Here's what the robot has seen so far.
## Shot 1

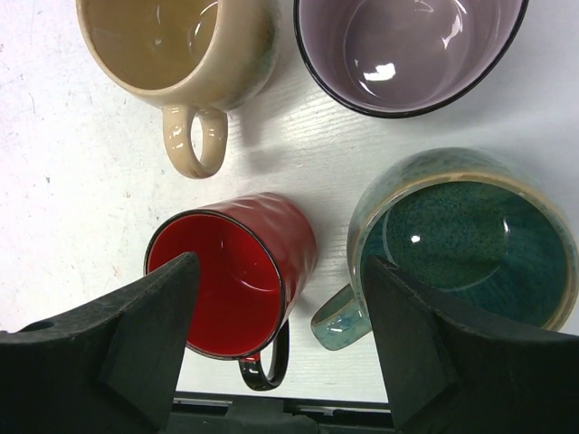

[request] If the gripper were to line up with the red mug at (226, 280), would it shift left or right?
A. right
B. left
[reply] B.
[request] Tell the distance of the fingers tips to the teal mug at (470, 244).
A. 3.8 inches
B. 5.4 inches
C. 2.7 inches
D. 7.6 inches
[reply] B.
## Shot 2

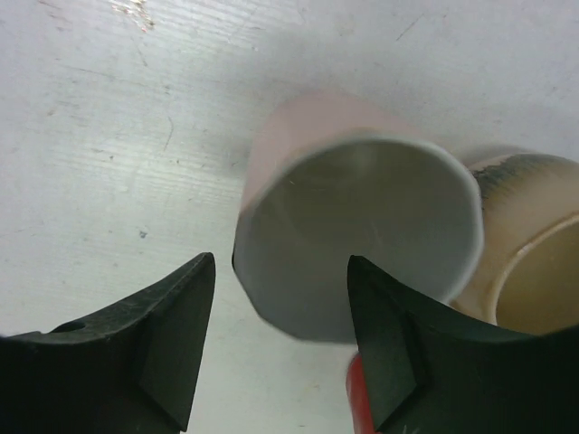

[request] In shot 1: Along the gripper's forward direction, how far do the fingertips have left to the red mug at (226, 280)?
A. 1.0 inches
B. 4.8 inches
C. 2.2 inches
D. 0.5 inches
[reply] C.
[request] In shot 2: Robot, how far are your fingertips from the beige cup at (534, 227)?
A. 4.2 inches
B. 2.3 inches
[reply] A.
